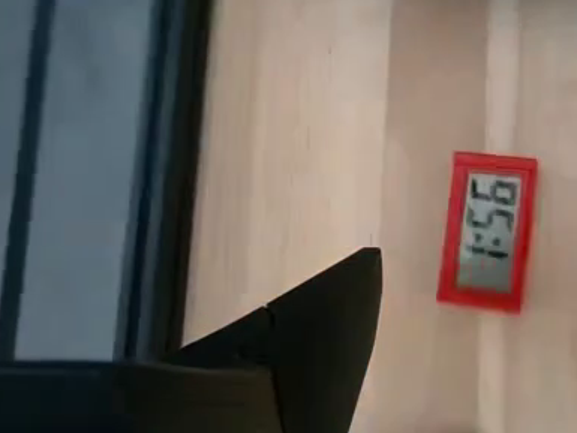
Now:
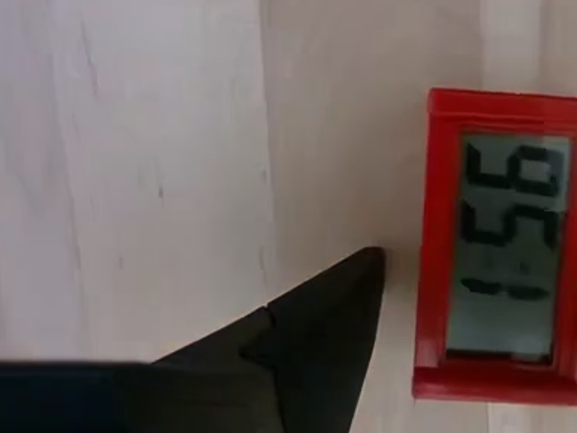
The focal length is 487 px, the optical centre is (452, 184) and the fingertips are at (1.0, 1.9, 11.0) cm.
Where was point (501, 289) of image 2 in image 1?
[484, 251]
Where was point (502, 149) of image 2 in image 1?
[488, 181]
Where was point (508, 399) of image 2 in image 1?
[485, 308]
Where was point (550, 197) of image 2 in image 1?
[511, 205]
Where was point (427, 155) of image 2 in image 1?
[451, 177]
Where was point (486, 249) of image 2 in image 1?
[478, 230]
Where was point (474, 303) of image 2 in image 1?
[470, 257]
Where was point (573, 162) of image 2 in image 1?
[521, 189]
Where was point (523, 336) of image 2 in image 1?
[494, 276]
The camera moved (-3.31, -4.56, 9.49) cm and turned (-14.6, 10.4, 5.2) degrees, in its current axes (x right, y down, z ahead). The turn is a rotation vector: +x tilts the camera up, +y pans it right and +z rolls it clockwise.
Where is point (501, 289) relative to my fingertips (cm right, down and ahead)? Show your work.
In image 1: (484, 251)
Lens distortion: small
With the camera's turn undone = (484, 251) rotated by (14.6, -10.4, -5.2) degrees = (395, 127)
Disparity in y = 127 − 289 = -162 px
Pixels from centre = 127 − 184 = -57 px
Depth = (focal length × move down − pixels from centre × move ahead) / disparity = (487 × (-4.56) − (-57) × 9.49) / (-162) = (-2220.72 − (-540.93)) / (-162) = -1679.79 / (-162) = 10.4 cm
Right of the camera = (x − centre x) × depth / focal length = (501 − 452) × 10.4 / 487 = 1.0 cm
Down from the camera = (y − centre y) × depth / focal length = (289 − 184) × 10.4 / 487 = 2.2 cm
Offset = (right, down, depth) − fingertips = (1.0, 2.2, 10.4) − (1.0, 1.9, 11.0) = (0.0, 0.3, -0.6) cm
Between the fingers? yes
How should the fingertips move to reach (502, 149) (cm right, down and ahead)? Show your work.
In image 1: (488, 181)
Lens distortion: small
With the camera's turn undone = (488, 181) rotated by (14.6, -10.4, -5.2) degrees = (392, 54)
Disparity in x = 392 − 502 = -110 px
Pixels from centre = 392 − 452 = -60 px
Depth = (focal length × move right − pixels from centre × move ahead) / disparity = (487 × (-3.31) − (-60) × 9.49) / (-110) = (-1611.97 − (-569.4)) / (-110) = -1042.57 / (-110) = 9.5 cm
Right of the camera = (x − centre x) × depth / focal length = (502 − 452) × 9.5 / 487 = 1.0 cm
Down from the camera = (y − centre y) × depth / focal length = (149 − 184) × 9.5 / 487 = -0.7 cm
Offset = (right, down, depth) − fingertips = (1.0, -0.7, 9.5) − (1.0, 1.9, 11.0) = (0.0, -2.6, -1.5) cm
Between the fingers? no
